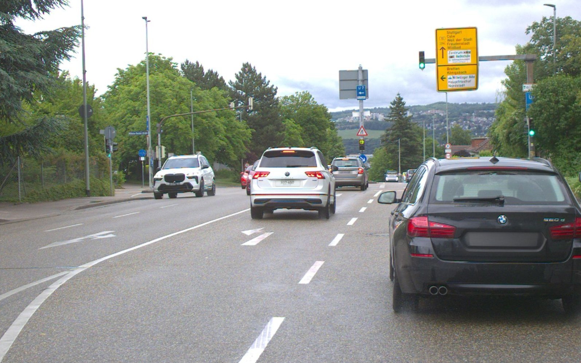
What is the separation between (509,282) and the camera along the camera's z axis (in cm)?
1026

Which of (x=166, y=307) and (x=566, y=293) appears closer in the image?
(x=566, y=293)

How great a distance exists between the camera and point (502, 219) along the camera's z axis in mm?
10242

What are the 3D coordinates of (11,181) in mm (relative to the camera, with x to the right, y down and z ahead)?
(-10729, -20, 47846)

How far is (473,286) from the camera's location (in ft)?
33.7

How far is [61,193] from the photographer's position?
45605 mm

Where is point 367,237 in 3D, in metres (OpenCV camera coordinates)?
(1.38, 1.01, 22.39)

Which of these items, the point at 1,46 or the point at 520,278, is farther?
the point at 1,46

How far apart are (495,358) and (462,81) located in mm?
50238

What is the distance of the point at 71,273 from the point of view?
16.0 metres

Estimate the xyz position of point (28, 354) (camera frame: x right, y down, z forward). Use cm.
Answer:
(-200, 131, 950)

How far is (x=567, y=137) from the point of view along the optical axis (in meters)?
57.9

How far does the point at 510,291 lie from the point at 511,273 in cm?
15

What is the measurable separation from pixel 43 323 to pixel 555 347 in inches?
178

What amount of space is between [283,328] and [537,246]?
7.51ft

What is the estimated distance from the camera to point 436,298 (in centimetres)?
1031

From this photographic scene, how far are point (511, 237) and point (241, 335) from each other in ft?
7.81

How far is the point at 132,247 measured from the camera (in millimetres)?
20138

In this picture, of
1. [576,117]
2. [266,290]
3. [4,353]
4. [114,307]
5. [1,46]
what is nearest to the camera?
[4,353]

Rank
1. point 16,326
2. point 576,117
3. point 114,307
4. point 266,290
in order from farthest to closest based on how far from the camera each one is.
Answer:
point 576,117
point 266,290
point 114,307
point 16,326

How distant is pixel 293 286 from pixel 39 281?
312 cm

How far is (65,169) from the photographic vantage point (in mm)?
49215

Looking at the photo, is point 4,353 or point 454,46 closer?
point 4,353
